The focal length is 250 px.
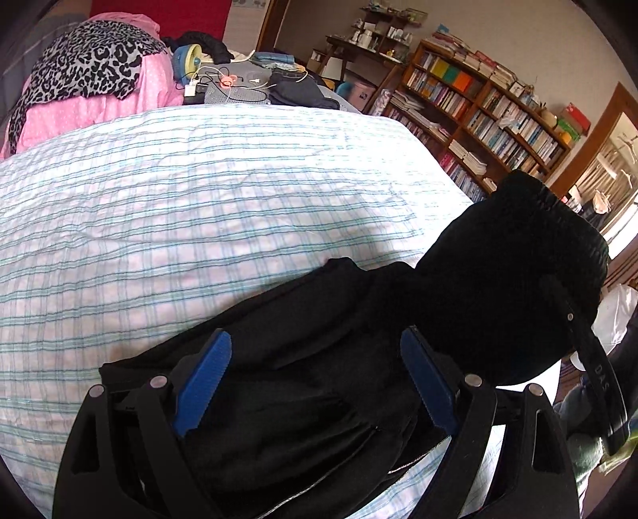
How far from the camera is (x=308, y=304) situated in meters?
0.250

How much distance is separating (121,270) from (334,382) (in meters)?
0.257

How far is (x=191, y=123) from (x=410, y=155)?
1.727 ft

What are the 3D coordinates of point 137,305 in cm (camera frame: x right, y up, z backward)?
(-18.6, -4.3, -20.5)

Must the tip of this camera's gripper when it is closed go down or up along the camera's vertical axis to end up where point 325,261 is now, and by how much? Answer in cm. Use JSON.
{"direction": "up", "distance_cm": 3.9}

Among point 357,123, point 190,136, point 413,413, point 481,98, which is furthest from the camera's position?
point 481,98

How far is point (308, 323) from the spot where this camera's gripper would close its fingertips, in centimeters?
11.2

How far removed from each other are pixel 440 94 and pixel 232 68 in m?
1.789

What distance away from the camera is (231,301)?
247mm

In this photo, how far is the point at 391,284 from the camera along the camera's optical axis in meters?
0.282

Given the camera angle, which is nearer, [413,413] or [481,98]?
[413,413]

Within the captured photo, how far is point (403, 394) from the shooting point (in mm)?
210

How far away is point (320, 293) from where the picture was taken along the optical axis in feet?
0.857

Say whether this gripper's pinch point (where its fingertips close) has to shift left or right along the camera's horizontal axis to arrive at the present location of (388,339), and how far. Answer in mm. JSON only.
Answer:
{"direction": "right", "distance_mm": 75}

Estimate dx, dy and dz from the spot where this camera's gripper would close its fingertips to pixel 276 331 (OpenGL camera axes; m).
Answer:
(-0.037, -0.028, -0.093)

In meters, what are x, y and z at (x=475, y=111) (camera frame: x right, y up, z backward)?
(1.334, 1.280, -1.438)

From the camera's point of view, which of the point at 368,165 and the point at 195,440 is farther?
the point at 368,165

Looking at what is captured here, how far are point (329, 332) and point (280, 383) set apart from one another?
7.1 cm

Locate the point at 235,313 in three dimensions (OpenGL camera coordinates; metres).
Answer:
(-0.079, -0.047, -0.228)

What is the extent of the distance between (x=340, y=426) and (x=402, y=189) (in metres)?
0.449

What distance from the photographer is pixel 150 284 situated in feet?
0.726

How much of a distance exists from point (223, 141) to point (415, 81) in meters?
2.389

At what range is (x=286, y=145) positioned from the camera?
434 mm

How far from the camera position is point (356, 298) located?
26.7cm

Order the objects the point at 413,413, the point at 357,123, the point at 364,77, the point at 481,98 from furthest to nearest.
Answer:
the point at 364,77, the point at 481,98, the point at 357,123, the point at 413,413

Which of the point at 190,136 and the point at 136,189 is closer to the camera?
the point at 136,189

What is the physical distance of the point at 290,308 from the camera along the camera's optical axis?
0.792ft
